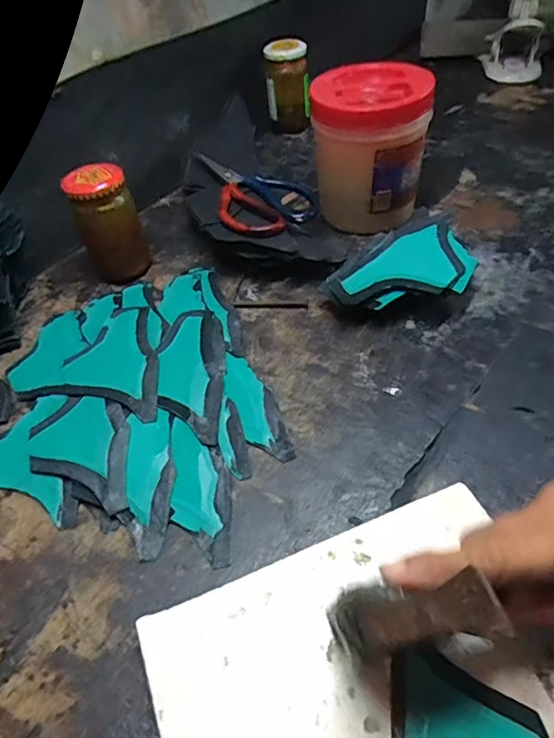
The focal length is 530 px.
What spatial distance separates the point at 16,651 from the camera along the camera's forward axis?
32.2 cm

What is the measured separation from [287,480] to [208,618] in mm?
115

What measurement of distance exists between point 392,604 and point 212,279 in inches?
15.92

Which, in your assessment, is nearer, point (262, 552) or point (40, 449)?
point (262, 552)

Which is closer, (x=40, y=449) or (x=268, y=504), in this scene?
(x=268, y=504)

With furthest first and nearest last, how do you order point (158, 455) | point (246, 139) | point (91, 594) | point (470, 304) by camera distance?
point (246, 139)
point (470, 304)
point (158, 455)
point (91, 594)

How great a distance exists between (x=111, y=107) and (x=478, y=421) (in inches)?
21.50

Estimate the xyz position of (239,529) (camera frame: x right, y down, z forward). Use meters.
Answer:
(-0.026, 0.111, 0.363)

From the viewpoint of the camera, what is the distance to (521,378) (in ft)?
1.410

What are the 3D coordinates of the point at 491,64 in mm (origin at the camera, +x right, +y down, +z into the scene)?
(351, -497, 860)

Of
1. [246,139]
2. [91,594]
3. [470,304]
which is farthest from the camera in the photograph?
[246,139]

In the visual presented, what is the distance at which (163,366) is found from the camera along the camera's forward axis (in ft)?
1.486

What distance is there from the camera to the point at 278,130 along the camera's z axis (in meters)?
0.772

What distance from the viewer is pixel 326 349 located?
18.75 inches

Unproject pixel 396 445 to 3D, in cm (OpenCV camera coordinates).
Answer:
(9.1, 5.8, 39.8)

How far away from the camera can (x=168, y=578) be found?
1.130ft

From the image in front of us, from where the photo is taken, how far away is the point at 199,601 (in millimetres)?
310

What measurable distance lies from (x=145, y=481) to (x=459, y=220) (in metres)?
0.438

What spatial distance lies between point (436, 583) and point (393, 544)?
92 mm

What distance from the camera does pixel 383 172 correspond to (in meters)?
0.534

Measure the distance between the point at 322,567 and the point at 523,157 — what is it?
0.611m

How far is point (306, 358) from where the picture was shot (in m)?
0.470

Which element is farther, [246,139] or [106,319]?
[246,139]
